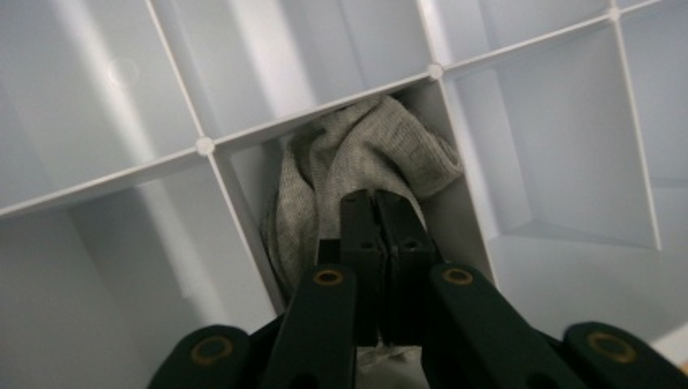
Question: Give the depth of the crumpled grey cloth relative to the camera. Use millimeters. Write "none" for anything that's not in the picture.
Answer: 88 mm or so.

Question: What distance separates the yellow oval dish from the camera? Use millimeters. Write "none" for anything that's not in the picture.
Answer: none

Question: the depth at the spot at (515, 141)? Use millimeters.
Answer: The spot at (515, 141) sits about 154 mm away.

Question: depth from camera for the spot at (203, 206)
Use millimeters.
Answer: Maybe 129 mm.

